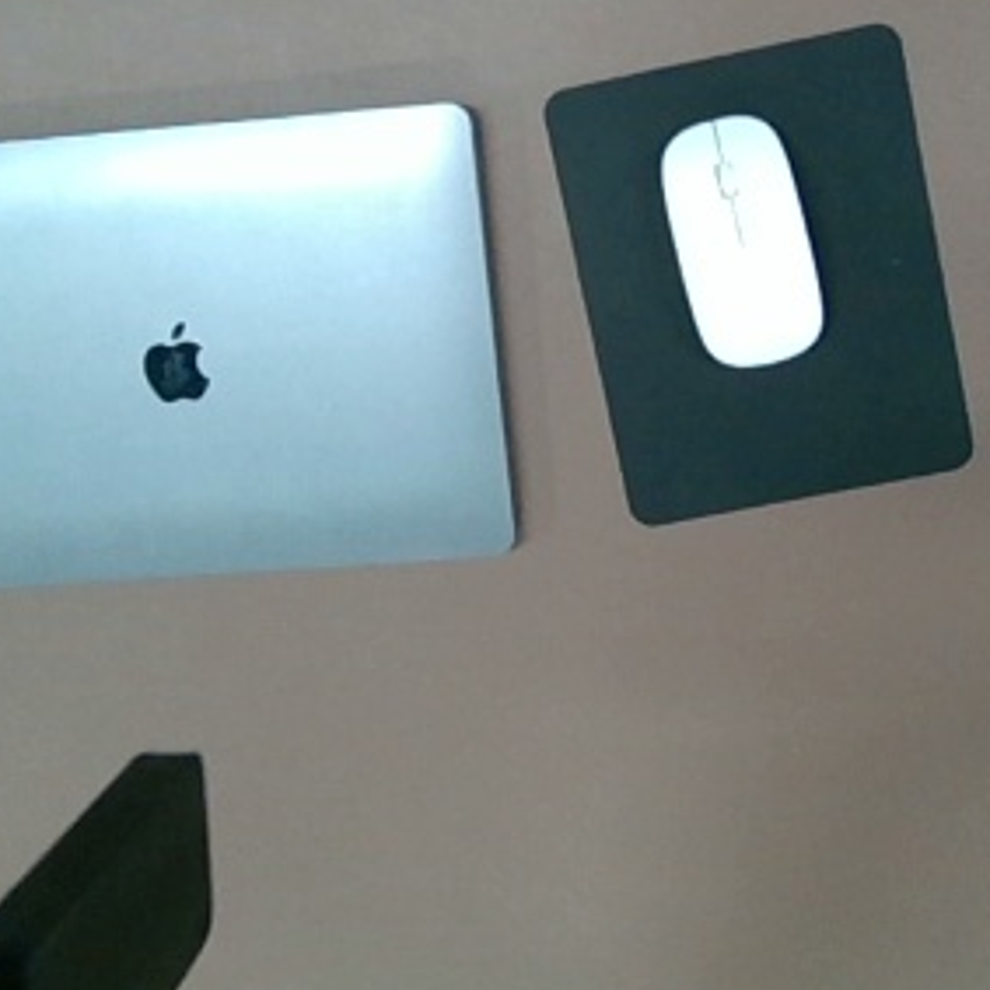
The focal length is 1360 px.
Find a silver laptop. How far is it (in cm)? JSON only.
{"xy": [162, 355], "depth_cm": 63.2}
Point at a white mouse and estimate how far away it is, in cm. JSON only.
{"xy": [729, 183], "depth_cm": 59.9}
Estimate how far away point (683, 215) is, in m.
0.602
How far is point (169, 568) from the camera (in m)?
0.650
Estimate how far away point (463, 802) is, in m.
0.672
